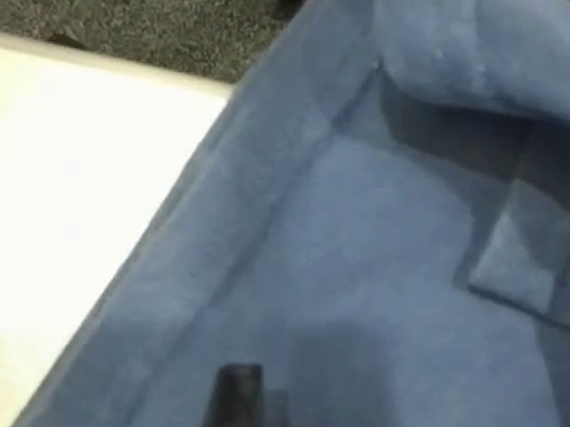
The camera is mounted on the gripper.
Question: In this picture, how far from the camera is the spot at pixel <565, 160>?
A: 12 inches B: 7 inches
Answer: B

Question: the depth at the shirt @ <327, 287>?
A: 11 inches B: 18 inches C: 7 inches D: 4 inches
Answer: C

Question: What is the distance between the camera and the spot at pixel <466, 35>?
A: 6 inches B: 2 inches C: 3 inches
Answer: A

